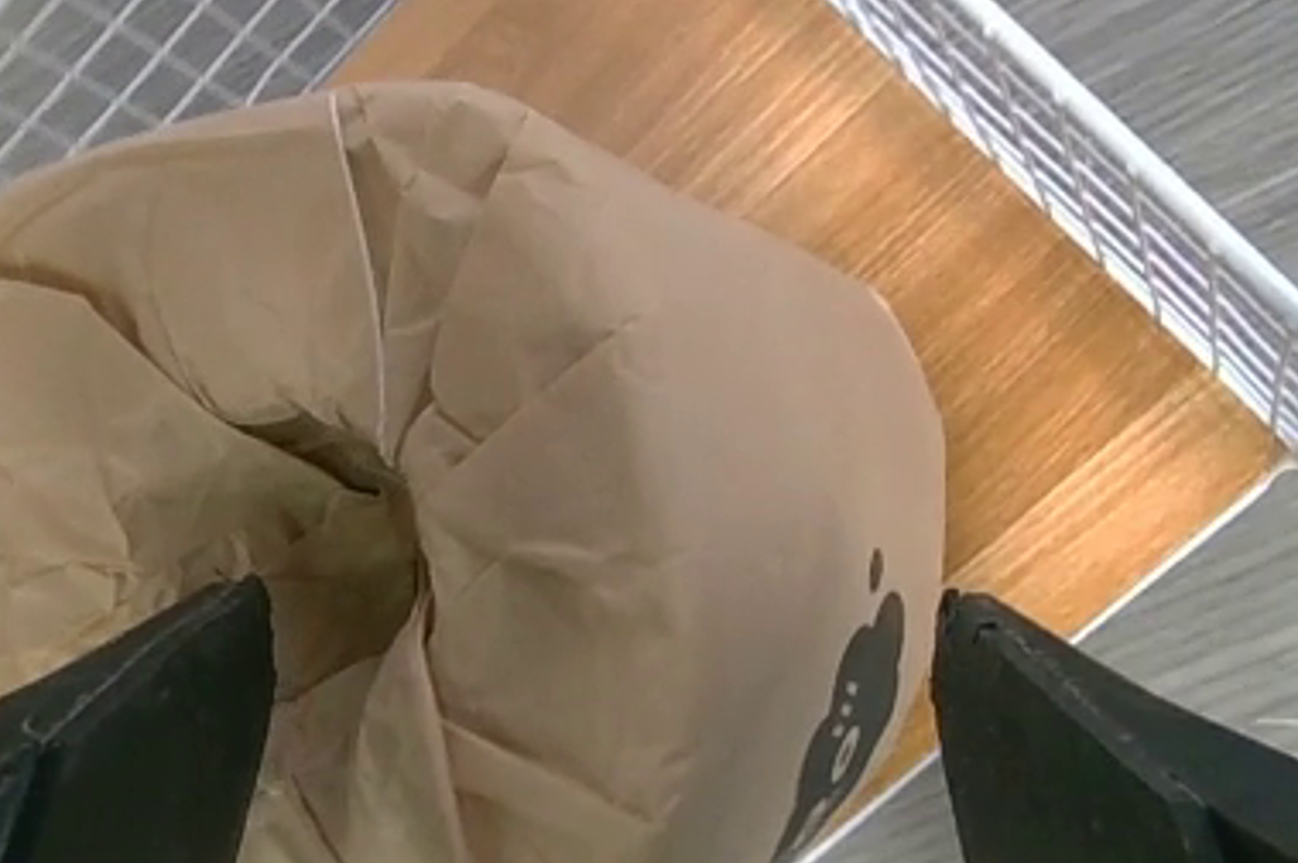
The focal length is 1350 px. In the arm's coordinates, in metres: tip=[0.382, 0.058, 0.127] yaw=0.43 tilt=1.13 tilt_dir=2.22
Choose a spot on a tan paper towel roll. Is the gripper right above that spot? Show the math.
Tan paper towel roll: at (614, 446)
Going straight down, the gripper lands at: (593, 625)
Error right in the picture ≈ 0.012 m
Error up in the picture ≈ 0.015 m
Picture right, in the arm's axes = (cos(yaw), sin(yaw)) = (cos(0.43), sin(0.43)) = (0.909, 0.417)
Picture up, in the arm's axes = (-sin(yaw), cos(yaw)) = (-0.417, 0.909)
Move = error right * picture right + error up * picture up = 0.012 * (0.909, 0.417) + 0.015 * (-0.417, 0.909) = (0.005, 0.019) m
Goal = tip + move = (0.382, 0.058) + (0.005, 0.019) = (0.387, 0.077) m
Length of the move = sqrt(0.005^2 + 0.019^2) = 0.01965 m
Lined up (within 0.02 m)? 0.01965 < 0.02, so yes
